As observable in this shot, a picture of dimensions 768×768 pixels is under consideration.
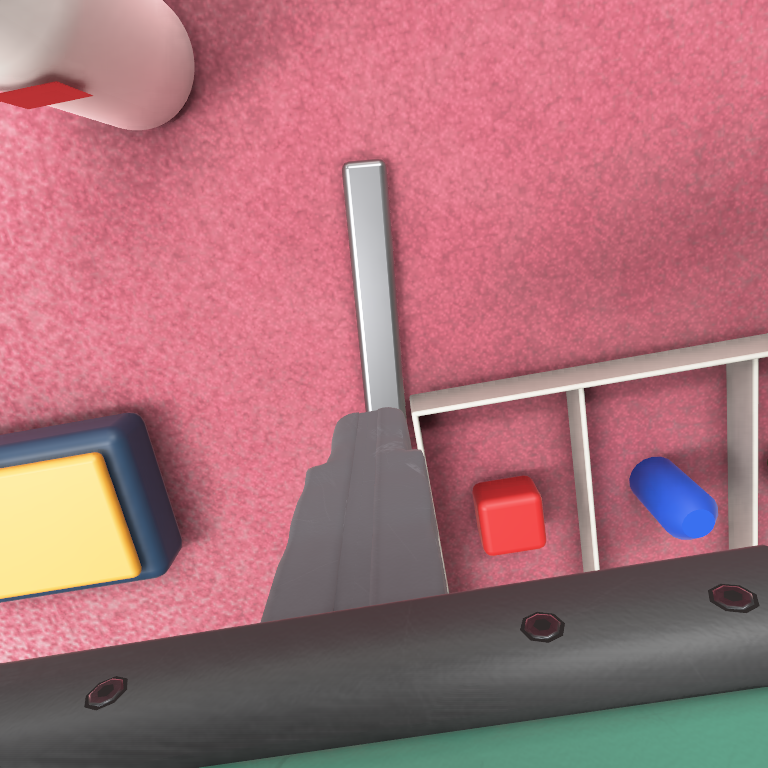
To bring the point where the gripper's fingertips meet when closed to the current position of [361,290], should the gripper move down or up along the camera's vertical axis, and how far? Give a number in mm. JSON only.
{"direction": "up", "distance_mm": 67}

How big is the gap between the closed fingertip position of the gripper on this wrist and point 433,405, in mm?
115

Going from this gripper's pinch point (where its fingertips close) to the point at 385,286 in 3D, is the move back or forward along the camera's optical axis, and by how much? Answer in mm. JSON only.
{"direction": "forward", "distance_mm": 110}

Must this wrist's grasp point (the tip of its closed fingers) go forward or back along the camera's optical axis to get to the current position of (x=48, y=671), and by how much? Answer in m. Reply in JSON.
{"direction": "back", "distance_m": 0.112}

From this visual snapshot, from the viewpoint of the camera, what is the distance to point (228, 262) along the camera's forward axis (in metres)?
0.299

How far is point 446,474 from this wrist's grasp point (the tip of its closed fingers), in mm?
157

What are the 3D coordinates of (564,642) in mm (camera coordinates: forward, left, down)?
(61, -19, 27)

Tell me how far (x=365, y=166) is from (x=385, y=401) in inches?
4.69

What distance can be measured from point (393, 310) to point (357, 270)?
0.027m

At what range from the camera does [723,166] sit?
285 mm

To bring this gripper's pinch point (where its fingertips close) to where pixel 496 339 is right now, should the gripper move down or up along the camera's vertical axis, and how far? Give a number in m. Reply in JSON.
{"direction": "up", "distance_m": 0.043}

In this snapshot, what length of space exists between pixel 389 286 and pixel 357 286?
0.016m

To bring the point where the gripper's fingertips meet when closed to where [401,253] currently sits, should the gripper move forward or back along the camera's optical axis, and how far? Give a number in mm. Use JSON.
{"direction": "forward", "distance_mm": 113}

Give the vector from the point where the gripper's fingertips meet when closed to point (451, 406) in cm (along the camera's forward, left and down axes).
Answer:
(10.7, -3.6, -0.8)

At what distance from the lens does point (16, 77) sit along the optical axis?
17.4 centimetres

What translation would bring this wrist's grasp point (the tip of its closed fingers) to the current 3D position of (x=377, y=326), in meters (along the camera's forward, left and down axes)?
(0.116, 0.001, -0.049)

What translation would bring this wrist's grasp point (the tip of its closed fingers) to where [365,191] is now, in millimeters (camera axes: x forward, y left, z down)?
(97, 6, -113)

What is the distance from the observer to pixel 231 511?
0.341 meters

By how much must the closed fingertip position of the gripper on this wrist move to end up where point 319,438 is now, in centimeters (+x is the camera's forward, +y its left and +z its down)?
(14.3, 3.4, 1.1)

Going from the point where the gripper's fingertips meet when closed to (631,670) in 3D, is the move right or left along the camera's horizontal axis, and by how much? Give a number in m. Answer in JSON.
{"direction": "right", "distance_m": 0.027}
